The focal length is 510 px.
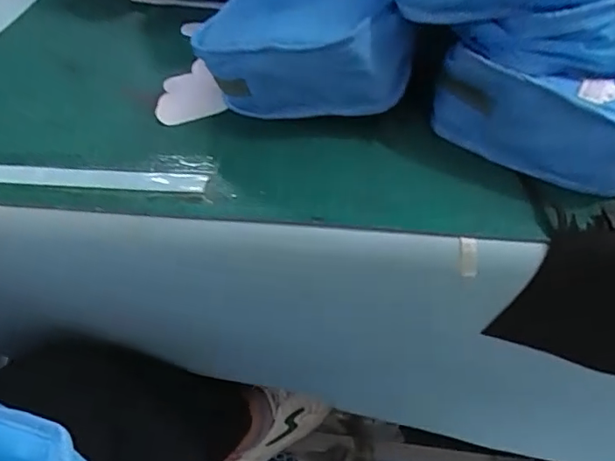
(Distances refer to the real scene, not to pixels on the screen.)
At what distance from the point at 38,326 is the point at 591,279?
1.540ft

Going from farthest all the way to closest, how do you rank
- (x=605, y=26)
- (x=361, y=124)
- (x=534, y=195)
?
(x=361, y=124)
(x=534, y=195)
(x=605, y=26)

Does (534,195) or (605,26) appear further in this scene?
(534,195)

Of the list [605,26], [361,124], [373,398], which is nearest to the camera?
[605,26]

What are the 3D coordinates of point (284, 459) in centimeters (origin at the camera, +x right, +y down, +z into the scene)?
(-4.0, 37.7, 86.6)

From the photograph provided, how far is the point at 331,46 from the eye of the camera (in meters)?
0.351

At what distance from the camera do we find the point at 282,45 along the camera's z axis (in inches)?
14.04

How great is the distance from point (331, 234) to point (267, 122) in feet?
0.422

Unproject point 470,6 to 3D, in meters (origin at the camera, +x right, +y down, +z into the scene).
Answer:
(0.110, -0.153, 0.352)

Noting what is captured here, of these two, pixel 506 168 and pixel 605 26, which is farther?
pixel 506 168

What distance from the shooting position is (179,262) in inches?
15.52

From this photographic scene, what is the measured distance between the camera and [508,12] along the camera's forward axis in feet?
1.167

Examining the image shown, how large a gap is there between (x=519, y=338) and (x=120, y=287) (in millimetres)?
327

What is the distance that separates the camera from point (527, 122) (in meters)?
0.361

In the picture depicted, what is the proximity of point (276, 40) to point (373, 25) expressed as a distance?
0.068 metres

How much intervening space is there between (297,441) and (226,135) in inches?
23.87

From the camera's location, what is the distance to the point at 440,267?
0.352m

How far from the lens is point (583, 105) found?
1.105 ft

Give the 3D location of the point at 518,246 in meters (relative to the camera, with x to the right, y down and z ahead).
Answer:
(0.135, 0.009, 0.343)

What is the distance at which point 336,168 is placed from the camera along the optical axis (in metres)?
0.395

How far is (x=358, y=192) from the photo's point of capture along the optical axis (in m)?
0.381

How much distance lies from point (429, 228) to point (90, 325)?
336mm

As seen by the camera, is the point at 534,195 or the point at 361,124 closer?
the point at 534,195
